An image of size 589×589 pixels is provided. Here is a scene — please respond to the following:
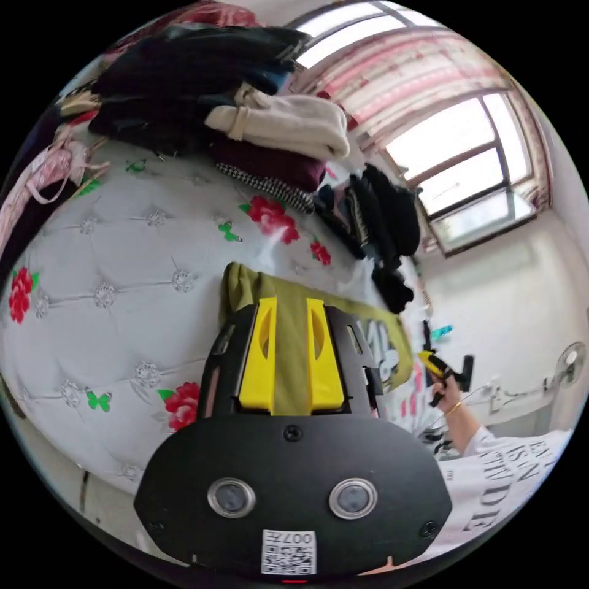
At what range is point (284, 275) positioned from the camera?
0.330m

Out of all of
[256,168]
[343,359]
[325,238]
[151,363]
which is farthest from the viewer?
[325,238]

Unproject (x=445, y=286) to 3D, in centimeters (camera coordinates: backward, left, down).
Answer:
(-150.4, -169.2, -13.8)

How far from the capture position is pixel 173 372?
0.529 ft

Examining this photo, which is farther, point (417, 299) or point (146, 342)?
point (417, 299)

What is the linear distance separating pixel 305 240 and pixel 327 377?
390 mm

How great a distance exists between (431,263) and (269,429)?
94.99 inches

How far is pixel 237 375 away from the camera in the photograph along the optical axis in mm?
69

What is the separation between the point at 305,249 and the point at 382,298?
415mm

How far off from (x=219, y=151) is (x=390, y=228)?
1.428ft

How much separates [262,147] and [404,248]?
1.429 ft

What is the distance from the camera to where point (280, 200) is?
15.72 inches

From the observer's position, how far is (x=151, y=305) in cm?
16.7

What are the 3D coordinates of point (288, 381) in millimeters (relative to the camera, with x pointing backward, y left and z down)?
(-220, 10, 113)

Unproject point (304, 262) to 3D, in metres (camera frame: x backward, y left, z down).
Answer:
(-0.383, -0.020, -0.083)

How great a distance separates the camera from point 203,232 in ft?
0.793

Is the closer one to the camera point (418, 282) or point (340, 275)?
point (340, 275)

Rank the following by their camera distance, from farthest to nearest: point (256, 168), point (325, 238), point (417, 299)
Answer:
point (417, 299) > point (325, 238) > point (256, 168)

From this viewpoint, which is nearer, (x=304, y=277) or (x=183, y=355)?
(x=183, y=355)

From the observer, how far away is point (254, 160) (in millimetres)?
270

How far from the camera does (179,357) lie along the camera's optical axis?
17.2 centimetres

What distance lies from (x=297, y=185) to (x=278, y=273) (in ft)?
0.643

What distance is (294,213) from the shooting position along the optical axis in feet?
1.384
